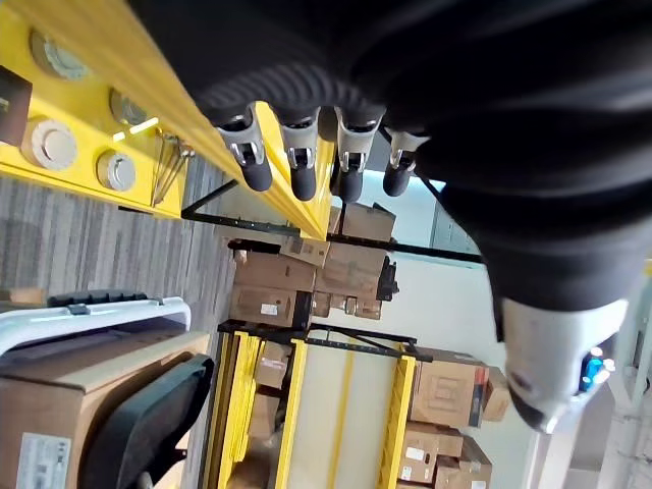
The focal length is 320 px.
- What is the direct line distance between point x=316, y=302 and point x=111, y=248? (Unit: centimeters)
- 133.7 centimetres
- How far away does point x=541, y=296 sit from the point where this was shot? (Unit: centimeters)
- 10.2 centimetres
- Work out how far point x=230, y=280 is from point x=170, y=177. (Unit: centimeters)
- 129.1 centimetres
- What is the distance between the camera and point x=111, y=248? (Unit: centimeters)
- 105.6 centimetres
